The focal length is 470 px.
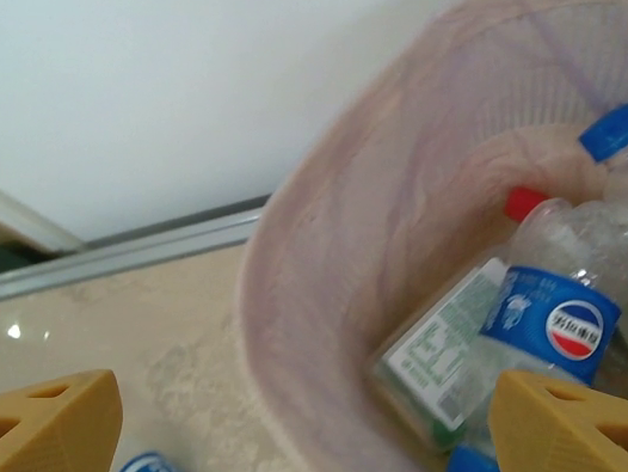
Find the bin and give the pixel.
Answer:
[352, 238]

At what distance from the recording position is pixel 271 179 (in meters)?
0.632

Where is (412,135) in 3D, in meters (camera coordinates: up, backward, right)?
(0.054, -0.251, 0.053)

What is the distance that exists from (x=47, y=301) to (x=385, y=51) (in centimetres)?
54.6

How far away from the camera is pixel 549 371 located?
0.724 feet

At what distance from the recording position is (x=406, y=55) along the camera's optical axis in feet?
0.712

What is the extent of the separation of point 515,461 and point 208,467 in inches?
17.56

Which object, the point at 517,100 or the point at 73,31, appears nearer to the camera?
the point at 517,100

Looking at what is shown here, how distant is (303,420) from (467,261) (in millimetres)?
226

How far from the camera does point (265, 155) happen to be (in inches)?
23.18

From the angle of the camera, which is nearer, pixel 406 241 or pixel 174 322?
pixel 406 241

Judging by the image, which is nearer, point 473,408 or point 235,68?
point 473,408

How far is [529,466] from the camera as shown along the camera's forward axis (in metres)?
0.081

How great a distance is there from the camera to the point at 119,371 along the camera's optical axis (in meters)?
0.550

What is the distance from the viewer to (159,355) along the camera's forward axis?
54.3 centimetres

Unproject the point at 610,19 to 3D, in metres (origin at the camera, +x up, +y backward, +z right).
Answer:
(0.100, -0.216, 0.137)

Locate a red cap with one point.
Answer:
(524,203)

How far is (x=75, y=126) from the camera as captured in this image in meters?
0.523

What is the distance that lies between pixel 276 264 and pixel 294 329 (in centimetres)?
3.2
